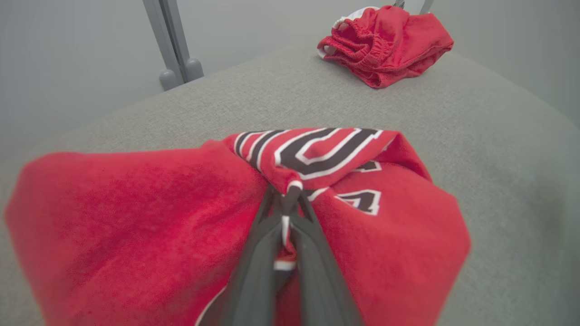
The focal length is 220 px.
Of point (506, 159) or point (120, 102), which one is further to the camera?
point (120, 102)

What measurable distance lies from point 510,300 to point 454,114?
8.11 inches

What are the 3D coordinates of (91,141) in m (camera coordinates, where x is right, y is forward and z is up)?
(-0.194, 0.214, 0.018)

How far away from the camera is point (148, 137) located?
0.217 m

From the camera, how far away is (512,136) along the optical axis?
0.272m

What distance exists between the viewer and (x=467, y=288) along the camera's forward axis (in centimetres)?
15.9

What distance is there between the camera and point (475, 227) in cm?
18.7

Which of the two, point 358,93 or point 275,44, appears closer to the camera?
point 358,93

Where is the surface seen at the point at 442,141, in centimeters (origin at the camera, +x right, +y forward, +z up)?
(16.8, 24.3, 2.0)

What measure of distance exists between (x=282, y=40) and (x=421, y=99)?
0.541 meters

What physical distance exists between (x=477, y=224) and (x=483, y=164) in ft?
0.264

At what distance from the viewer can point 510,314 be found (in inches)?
6.04

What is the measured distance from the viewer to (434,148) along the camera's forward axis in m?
0.234

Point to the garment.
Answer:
[135,217]

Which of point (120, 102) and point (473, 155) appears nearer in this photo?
point (473, 155)

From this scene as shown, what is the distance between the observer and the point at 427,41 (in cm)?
29.0

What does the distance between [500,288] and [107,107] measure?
0.661 meters

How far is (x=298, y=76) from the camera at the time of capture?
0.302 metres
